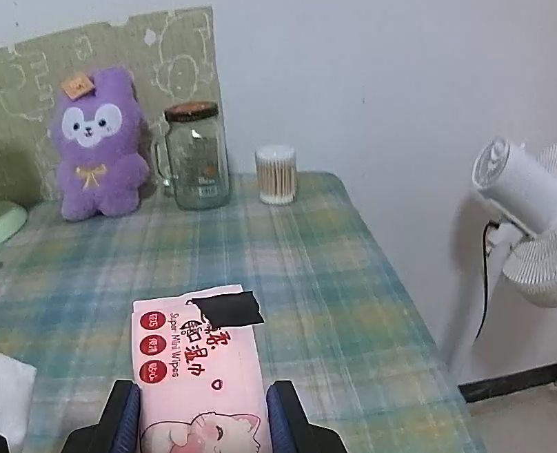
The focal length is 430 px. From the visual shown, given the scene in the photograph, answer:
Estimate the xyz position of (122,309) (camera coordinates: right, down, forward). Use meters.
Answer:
(-0.152, 0.079, 0.390)

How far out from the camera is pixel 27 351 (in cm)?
33.3

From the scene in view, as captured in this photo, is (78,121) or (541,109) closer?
(78,121)

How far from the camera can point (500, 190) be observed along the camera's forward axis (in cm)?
57.1

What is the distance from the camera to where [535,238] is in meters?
0.602

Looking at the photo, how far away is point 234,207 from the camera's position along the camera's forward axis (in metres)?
0.587

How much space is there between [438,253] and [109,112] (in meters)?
0.650

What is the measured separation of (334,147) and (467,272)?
414 millimetres

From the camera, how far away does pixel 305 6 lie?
590mm

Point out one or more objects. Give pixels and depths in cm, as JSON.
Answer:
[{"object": "wipes pack", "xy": [200, 398], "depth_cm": 11.1}]

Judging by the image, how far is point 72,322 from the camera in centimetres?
37.0

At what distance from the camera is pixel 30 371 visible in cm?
15.0

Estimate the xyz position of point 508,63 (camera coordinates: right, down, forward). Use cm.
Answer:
(43.2, -30.7, 66.2)

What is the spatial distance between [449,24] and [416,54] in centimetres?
8.9

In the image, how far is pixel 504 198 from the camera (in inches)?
22.82

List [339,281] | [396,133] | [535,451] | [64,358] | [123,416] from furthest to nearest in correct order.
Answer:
[535,451], [396,133], [339,281], [64,358], [123,416]

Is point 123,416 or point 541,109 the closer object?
point 123,416

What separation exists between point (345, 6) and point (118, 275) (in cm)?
51.3
